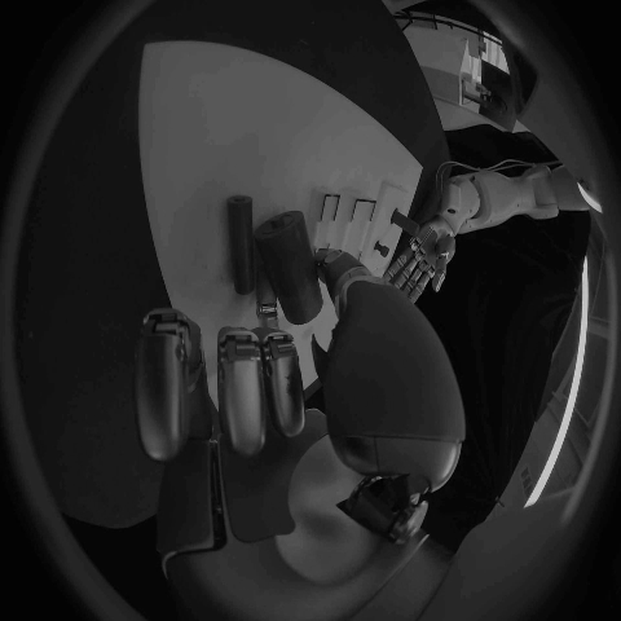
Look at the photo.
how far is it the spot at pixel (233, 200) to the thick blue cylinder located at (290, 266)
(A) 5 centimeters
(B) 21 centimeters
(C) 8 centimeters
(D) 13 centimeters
A
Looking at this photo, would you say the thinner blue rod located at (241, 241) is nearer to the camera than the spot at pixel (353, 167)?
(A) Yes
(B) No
A
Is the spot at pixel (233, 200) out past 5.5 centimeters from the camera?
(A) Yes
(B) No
A
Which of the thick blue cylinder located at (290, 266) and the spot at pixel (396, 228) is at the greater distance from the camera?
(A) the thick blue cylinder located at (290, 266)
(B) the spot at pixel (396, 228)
B
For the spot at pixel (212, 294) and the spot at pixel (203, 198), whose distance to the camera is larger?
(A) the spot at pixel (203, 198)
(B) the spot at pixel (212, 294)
B
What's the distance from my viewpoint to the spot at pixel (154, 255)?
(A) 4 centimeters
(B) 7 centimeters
B
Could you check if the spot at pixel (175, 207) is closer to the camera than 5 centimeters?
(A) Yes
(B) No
B
